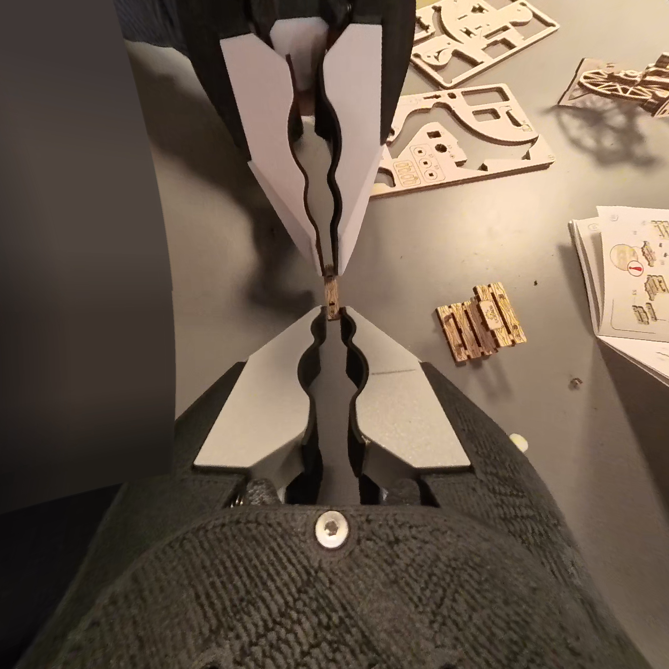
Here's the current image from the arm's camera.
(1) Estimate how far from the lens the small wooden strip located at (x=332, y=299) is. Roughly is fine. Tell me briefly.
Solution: Roughly 6 in.
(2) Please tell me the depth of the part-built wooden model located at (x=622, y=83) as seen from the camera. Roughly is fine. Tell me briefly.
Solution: It's roughly 9 in from the lens.
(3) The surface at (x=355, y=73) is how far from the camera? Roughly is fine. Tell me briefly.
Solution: Close to 5 in.
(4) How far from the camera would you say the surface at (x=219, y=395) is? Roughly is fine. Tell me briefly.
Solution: About 3 in.
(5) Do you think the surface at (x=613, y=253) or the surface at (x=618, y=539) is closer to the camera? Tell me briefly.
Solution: The closer one is the surface at (x=618, y=539).
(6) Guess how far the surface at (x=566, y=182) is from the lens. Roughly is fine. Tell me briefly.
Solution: The depth is 9 in.
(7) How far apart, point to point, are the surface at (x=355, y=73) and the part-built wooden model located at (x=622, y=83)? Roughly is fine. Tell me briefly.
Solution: Roughly 10 in in a straight line.
